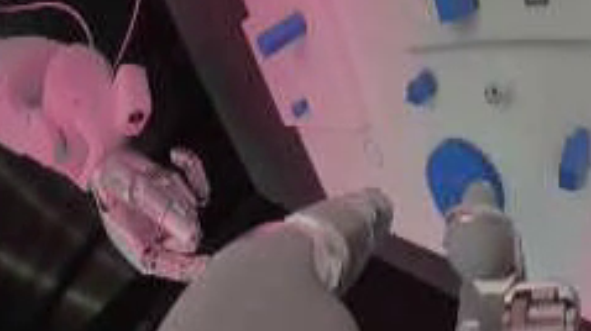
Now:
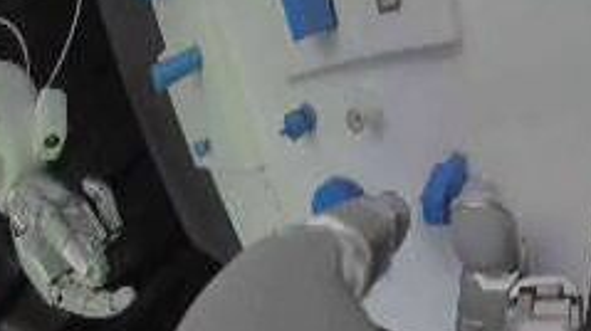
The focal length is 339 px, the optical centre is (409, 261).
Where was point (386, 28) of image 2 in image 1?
[531, 18]
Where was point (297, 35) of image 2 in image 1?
[442, 16]
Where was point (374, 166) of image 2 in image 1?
[500, 135]
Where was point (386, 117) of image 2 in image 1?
[518, 93]
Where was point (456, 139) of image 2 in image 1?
[586, 118]
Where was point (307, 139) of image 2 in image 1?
[429, 106]
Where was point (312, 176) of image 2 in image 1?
[429, 140]
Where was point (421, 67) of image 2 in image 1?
[559, 55]
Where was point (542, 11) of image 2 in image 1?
out of view
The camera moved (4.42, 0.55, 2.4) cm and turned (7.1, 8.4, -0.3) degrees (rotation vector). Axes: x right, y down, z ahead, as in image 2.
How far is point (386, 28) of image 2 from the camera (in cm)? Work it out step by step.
In image 1: (531, 18)
Lens distortion: too large to triangulate
Estimated depth ≈ 12.4 cm
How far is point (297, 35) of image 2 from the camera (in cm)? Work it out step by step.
In image 1: (442, 16)
Lens distortion: too large to triangulate
Estimated depth ≈ 12.8 cm
